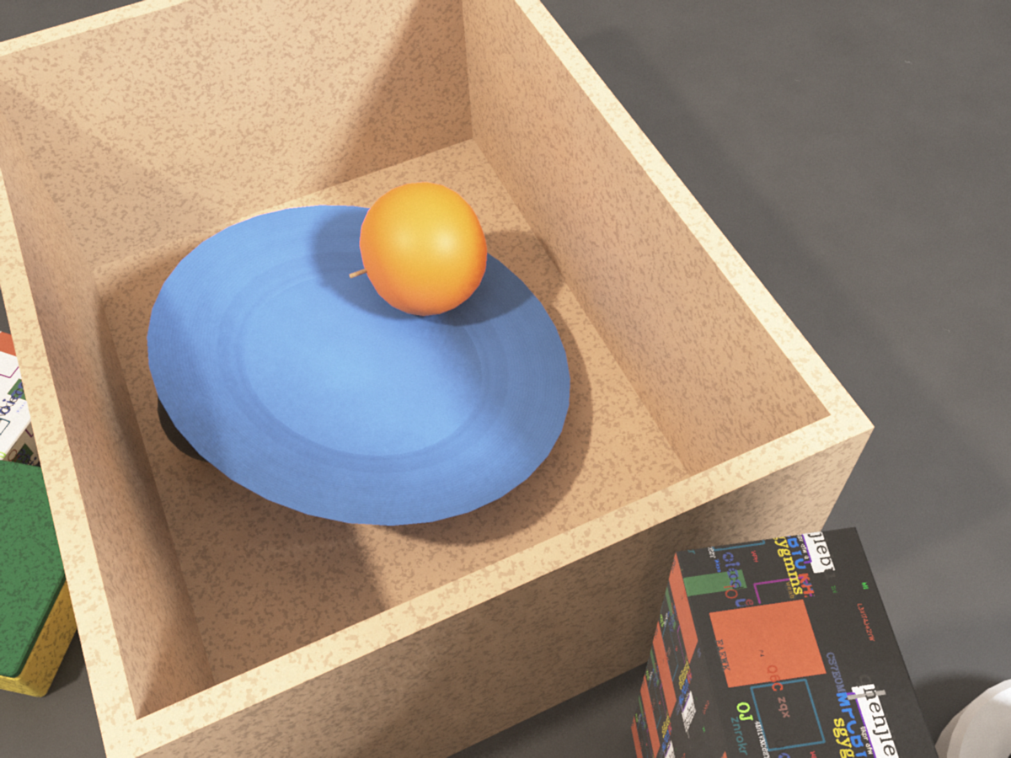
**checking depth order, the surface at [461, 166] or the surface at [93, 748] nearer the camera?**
the surface at [93, 748]

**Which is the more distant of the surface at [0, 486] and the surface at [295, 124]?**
the surface at [295, 124]

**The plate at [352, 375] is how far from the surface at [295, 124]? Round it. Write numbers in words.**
nineteen centimetres

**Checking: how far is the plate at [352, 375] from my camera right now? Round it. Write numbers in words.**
fifty-six centimetres

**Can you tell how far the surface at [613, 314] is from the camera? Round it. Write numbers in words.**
fifty-nine centimetres

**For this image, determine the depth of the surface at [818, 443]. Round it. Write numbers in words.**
thirty-nine centimetres

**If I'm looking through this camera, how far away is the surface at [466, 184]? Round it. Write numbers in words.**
seventy-one centimetres

